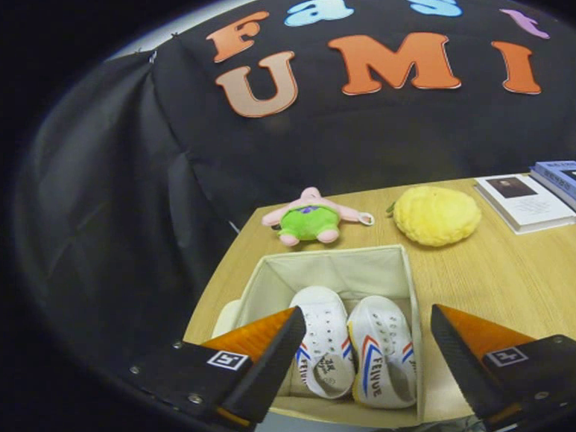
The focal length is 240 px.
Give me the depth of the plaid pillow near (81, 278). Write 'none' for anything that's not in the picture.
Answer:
none
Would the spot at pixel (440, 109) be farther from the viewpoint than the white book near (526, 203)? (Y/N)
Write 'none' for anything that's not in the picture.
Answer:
Y
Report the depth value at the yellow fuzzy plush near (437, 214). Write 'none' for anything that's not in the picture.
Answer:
14 inches
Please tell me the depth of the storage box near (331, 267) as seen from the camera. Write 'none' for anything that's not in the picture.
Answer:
12 inches
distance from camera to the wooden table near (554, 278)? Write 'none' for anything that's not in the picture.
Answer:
8 inches
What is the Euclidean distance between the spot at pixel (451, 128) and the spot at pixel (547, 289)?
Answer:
25 inches
